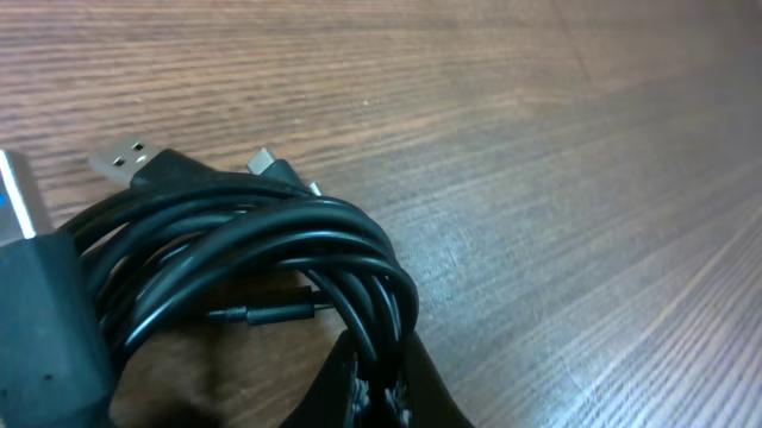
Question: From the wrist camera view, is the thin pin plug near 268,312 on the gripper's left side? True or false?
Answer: True.

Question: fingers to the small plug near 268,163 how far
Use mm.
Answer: Roughly 60 mm.

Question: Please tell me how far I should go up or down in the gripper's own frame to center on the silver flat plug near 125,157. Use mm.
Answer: It's 42 mm up in the gripper's frame.

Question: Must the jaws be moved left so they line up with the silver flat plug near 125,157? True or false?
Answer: True.

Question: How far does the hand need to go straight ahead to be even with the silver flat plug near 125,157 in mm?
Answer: That'd be 25 mm.

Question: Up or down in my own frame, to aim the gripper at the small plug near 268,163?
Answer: Shift up.

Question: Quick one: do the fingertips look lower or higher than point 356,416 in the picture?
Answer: In the picture, the fingertips appear higher than point 356,416.

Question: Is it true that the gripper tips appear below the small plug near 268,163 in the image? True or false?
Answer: True.

